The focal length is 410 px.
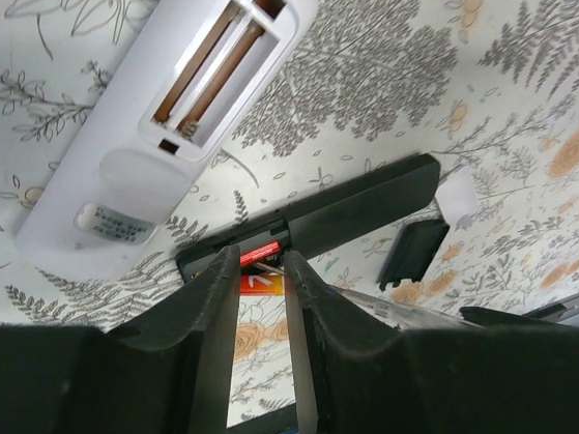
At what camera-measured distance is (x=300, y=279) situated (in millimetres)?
109

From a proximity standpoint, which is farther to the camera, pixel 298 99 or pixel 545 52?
pixel 545 52

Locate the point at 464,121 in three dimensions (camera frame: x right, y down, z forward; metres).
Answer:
(0.100, -0.054, 0.235)

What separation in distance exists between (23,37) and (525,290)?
51.3cm

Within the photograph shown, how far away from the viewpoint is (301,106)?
0.176 metres

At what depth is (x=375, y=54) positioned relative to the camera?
0.584 feet

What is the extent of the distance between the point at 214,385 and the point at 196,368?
0.069 ft

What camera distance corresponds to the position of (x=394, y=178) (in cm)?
21.5

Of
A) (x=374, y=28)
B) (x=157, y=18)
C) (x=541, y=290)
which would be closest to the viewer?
(x=157, y=18)

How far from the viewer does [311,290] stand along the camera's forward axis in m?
0.101

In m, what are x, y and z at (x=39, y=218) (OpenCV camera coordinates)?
(-0.088, 0.000, 0.137)

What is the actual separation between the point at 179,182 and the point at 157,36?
0.164 feet

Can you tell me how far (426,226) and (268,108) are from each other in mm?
155

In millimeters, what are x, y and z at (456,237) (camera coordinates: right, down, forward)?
(126, 16, 315)

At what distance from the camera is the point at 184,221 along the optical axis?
0.183 metres

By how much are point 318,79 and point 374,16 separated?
33 millimetres

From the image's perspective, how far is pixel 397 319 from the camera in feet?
0.599

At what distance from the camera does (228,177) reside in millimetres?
180

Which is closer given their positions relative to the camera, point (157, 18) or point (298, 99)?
point (157, 18)

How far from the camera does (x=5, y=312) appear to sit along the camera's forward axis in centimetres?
16.6

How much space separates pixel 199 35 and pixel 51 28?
45 mm

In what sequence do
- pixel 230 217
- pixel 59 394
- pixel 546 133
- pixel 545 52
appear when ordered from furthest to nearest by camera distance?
pixel 546 133
pixel 545 52
pixel 230 217
pixel 59 394

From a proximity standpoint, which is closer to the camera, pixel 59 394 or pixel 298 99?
pixel 59 394
